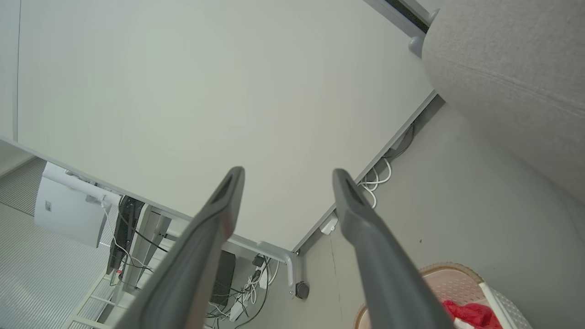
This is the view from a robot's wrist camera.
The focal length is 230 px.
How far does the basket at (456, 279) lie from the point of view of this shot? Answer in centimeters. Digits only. 37.1
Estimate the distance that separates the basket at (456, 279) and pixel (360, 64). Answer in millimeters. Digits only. 568
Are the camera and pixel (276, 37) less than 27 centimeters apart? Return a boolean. False
